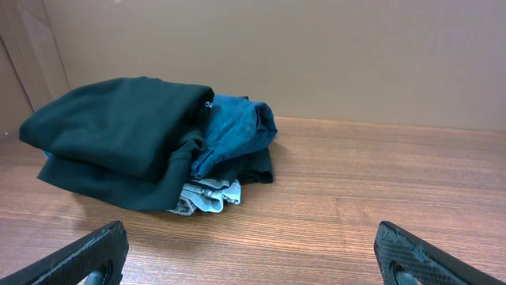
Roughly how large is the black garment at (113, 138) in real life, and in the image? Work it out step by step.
True size ≈ 21.7 cm
Opposite edges: (22, 125), (199, 152)
Size in pixels = sqrt((199 - 22)^2 + (152 - 125)^2) = 179 px
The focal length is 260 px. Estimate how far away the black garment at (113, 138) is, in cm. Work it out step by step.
Distance from the camera = focal length * true size / size in pixels = 260 * 21.7 / 179 = 31.5 cm
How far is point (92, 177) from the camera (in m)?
0.315
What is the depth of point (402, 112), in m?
0.583
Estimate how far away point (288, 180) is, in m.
0.404
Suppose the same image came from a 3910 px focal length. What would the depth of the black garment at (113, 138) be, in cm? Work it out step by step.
Distance from the camera = focal length * true size / size in pixels = 3910 * 21.7 / 179 = 474.0 cm
